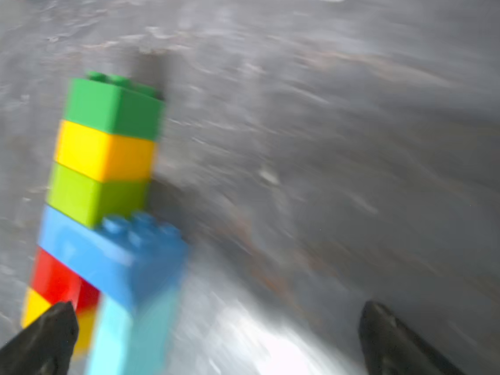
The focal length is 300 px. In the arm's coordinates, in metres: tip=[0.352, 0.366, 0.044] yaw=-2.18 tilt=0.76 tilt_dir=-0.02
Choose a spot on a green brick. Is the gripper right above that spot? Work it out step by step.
Green brick: at (112, 105)
Where the gripper would land: (256, 290)
Offset right in the image ≈ -0.051 m
Offset up in the image ≈ 0.070 m
Image right, in the arm's axes = (cos(yaw), sin(yaw)) = (cos(-2.18), sin(-2.18)) = (-0.572, -0.820)
Image up, in the arm's axes = (-sin(yaw), cos(yaw)) = (0.820, -0.572)
Move = offset right × image right + offset up × image up = -0.051 × (-0.572, -0.820) + 0.070 × (0.820, -0.572) = (0.087, 0.002) m
Goal = tip + move = (0.352, 0.366) + (0.087, 0.002) = (0.439, 0.368) m
Length of the move = √(0.087² + 0.002²) = 0.087 m
Lined up (within 0.02 m)? 0.087 ≥ 0.02, so no
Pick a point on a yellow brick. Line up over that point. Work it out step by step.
Yellow brick: at (112, 158)
Where the gripper would land: (256, 290)
Offset right in the image ≈ -0.056 m
Offset up in the image ≈ 0.050 m
Image right, in the arm's axes = (cos(yaw), sin(yaw)) = (cos(-2.18), sin(-2.18)) = (-0.572, -0.820)
Image up, in the arm's axes = (-sin(yaw), cos(yaw)) = (0.820, -0.572)
Move = offset right × image right + offset up × image up = -0.056 × (-0.572, -0.820) + 0.050 × (0.820, -0.572) = (0.073, 0.017) m
Goal = tip + move = (0.352, 0.366) + (0.073, 0.017) = (0.425, 0.383) m
Length of the move = √(0.073² + 0.017²) = 0.075 m
Lined up already (within 0.02 m)? 0.075 ≥ 0.02, so no
